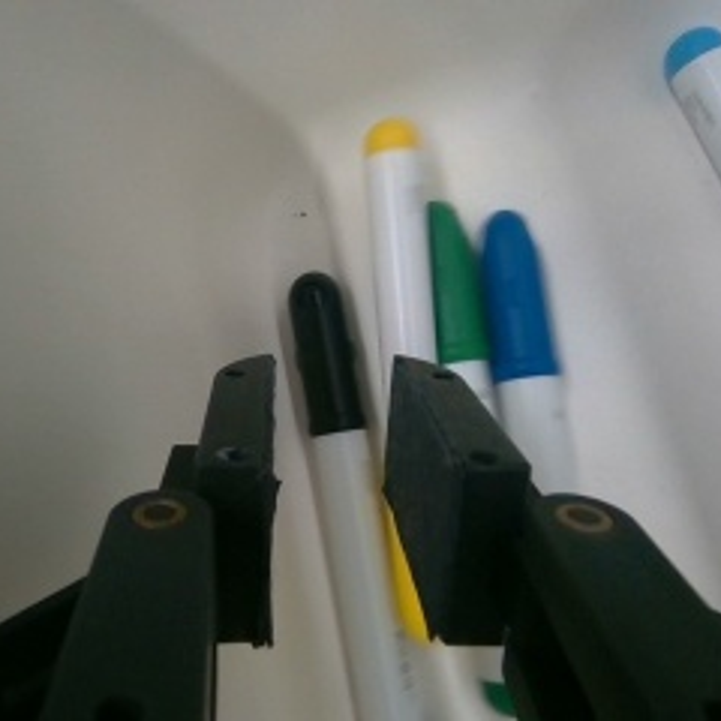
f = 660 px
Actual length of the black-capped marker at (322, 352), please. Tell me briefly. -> My estimate is 0.046 m.
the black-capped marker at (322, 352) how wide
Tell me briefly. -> It measures about 0.015 m.
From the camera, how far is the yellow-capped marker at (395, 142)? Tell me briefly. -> 0.191 m or so.
